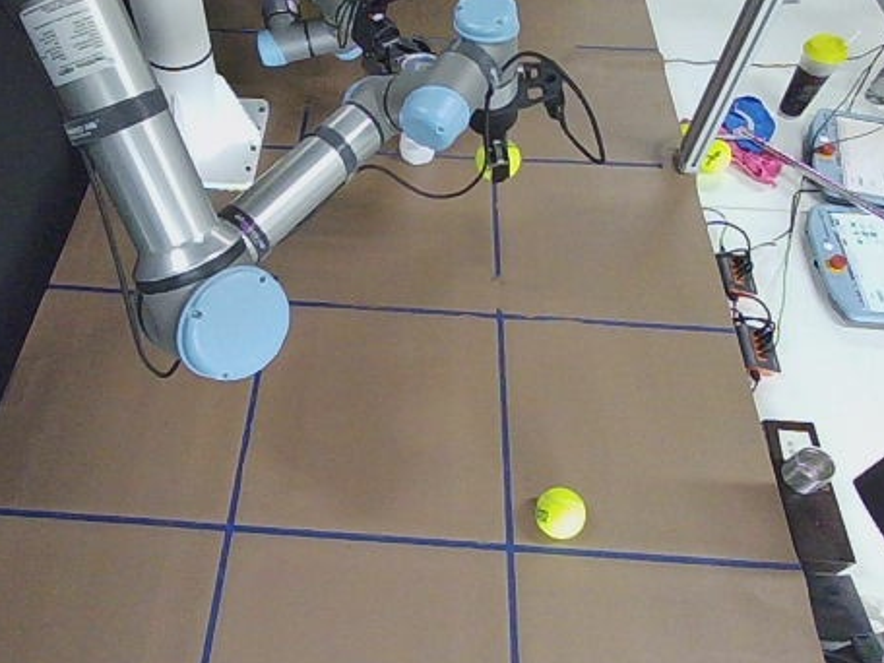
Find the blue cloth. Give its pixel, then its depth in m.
(749, 121), 1.679 m
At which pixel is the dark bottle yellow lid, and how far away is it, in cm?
(822, 51), 156.2 cm
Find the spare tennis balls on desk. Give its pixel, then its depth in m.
(720, 156), 1.547 m
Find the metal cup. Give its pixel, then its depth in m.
(803, 472), 1.080 m
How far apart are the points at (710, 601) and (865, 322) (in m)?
0.709
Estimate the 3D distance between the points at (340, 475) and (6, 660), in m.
0.496
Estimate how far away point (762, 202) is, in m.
1.542
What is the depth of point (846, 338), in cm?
134.2
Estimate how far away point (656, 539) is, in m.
1.015
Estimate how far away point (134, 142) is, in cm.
64.0
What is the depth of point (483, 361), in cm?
118.7
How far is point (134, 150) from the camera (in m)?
0.640
